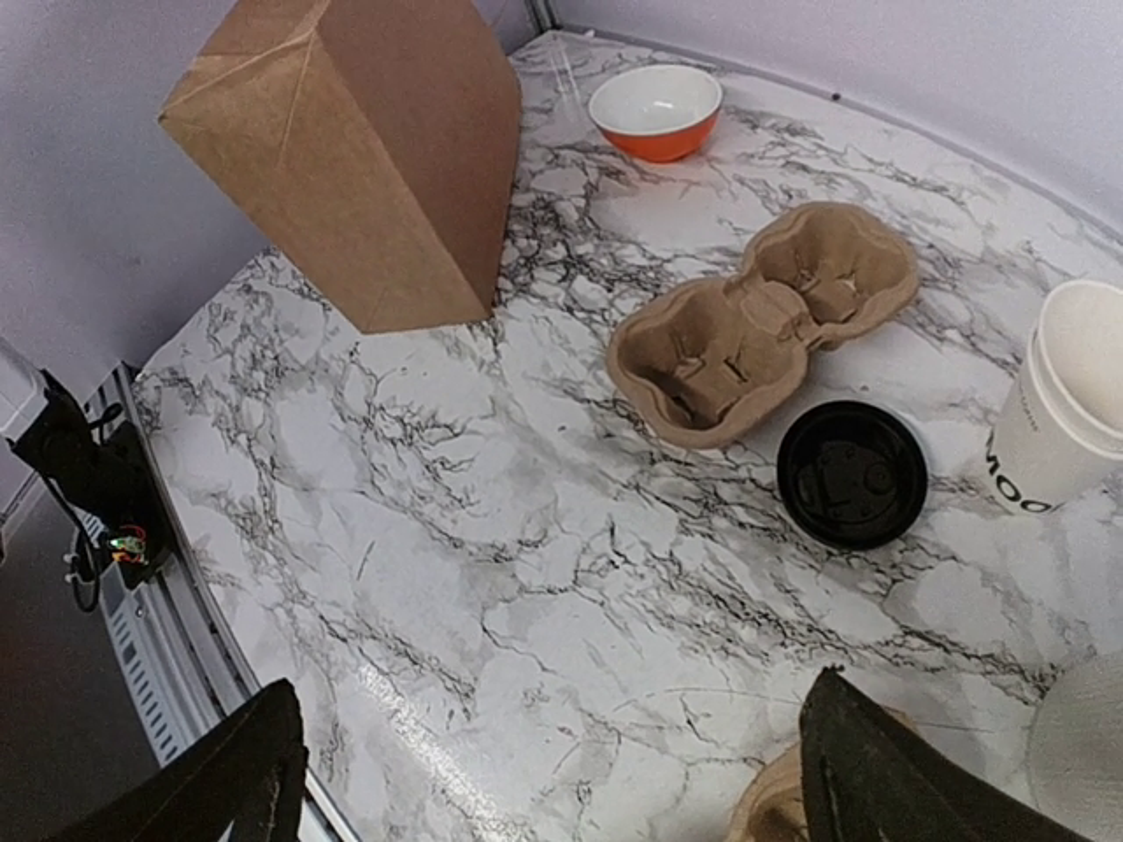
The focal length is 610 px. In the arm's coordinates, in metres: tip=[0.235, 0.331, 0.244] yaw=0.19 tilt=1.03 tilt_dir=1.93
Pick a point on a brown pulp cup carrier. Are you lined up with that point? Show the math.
Brown pulp cup carrier: at (708, 358)
Going straight down, the gripper lands at: (668, 737)
Offset right in the image ≈ 0.047 m
Offset up in the image ≈ 0.229 m
Image right, in the arm's axes = (cos(yaw), sin(yaw)) = (cos(0.19), sin(0.19)) = (0.982, 0.189)
Image up, in the arm's axes = (-sin(yaw), cos(yaw)) = (-0.189, 0.982)
Move = offset right · image right + offset up · image up = 0.047 · (0.982, 0.189) + 0.229 · (-0.189, 0.982) = (0.003, 0.234) m
Goal = tip + move = (0.235, 0.331) + (0.003, 0.234) = (0.238, 0.565) m
Distance to move = √(0.003² + 0.234²) = 0.234 m
Lined up (within 0.02 m)? 0.234 ≥ 0.02, so no
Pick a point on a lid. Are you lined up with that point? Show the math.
Lid: at (851, 474)
Going straight down, the gripper lands at: (668, 737)
Offset right in the image ≈ 0.122 m
Offset up in the image ≈ 0.134 m
Image right, in the arm's axes = (cos(yaw), sin(yaw)) = (cos(0.19), sin(0.19)) = (0.982, 0.189)
Image up, in the arm's axes = (-sin(yaw), cos(yaw)) = (-0.189, 0.982)
Move = offset right · image right + offset up · image up = 0.122 · (0.982, 0.189) + 0.134 · (-0.189, 0.982) = (0.094, 0.155) m
Goal = tip + move = (0.235, 0.331) + (0.094, 0.155) = (0.329, 0.486) m
Distance to move = √(0.094² + 0.155²) = 0.181 m
Lined up (within 0.02 m)? 0.181 ≥ 0.02, so no
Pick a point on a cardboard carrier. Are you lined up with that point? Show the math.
Cardboard carrier: at (353, 121)
Going straight down, the gripper lands at: (668, 737)
Offset right in the image ≈ -0.120 m
Offset up in the image ≈ 0.293 m
Image right, in the arm's axes = (cos(yaw), sin(yaw)) = (cos(0.19), sin(0.19)) = (0.982, 0.189)
Image up, in the arm's axes = (-sin(yaw), cos(yaw)) = (-0.189, 0.982)
Move = offset right · image right + offset up · image up = -0.120 · (0.982, 0.189) + 0.293 · (-0.189, 0.982) = (-0.173, 0.265) m
Goal = tip + move = (0.235, 0.331) + (-0.173, 0.265) = (0.062, 0.596) m
Distance to move = √((-0.173)² + 0.265²) = 0.316 m
Lined up (within 0.02 m)? 0.316 ≥ 0.02, so no
